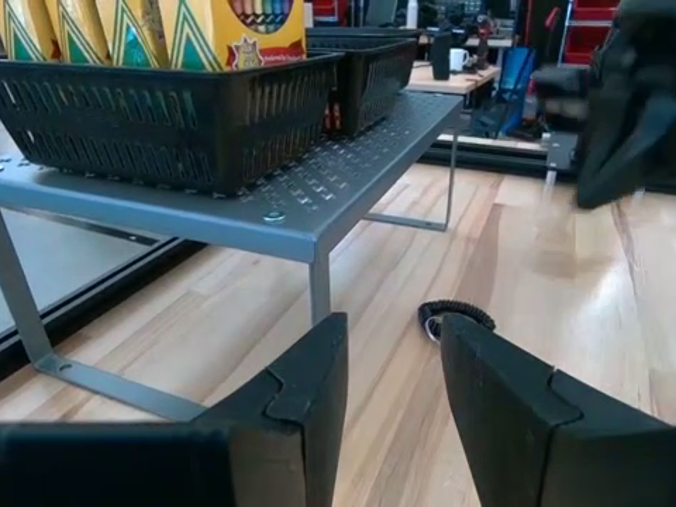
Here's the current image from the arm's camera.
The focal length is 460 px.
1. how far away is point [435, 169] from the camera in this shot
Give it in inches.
It's about 26.0 in away.
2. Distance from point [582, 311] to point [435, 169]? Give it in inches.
Just about 14.1 in.
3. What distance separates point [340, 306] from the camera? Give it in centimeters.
It's 36.7 cm away.
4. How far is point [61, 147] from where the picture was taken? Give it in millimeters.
About 225 mm from the camera.
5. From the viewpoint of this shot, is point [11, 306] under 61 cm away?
yes
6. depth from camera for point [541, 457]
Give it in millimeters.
Roughly 59 mm.
